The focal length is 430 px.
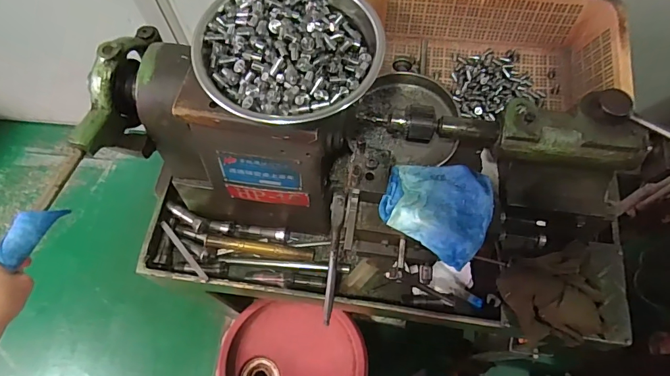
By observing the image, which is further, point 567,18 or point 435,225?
point 567,18

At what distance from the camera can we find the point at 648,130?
1.481ft

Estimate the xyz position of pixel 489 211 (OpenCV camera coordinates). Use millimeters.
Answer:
(163, 25, 451)

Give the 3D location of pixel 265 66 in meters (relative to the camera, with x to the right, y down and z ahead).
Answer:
(-0.060, -0.106, 0.371)

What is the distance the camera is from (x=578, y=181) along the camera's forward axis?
524mm

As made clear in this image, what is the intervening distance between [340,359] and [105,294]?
0.83 meters

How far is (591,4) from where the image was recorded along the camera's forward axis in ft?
2.23

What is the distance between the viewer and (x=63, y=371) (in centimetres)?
123.6

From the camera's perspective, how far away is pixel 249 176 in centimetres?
53.1

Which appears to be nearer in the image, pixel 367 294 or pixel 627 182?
pixel 367 294

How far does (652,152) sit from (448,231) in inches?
9.79

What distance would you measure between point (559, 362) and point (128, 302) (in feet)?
4.16

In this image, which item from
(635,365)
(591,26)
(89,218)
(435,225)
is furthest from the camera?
(89,218)

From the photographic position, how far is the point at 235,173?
528mm

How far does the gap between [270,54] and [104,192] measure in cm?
128.7

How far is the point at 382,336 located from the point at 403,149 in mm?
809

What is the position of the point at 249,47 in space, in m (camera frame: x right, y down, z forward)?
(-0.075, -0.123, 0.373)

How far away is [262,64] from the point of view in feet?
1.22

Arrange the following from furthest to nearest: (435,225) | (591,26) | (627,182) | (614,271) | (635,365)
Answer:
(635,365), (627,182), (591,26), (614,271), (435,225)

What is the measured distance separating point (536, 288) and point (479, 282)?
0.09 metres

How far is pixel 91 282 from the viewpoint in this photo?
4.329 ft

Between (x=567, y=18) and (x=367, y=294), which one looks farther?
(x=567, y=18)

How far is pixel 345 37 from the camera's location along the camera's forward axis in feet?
1.32
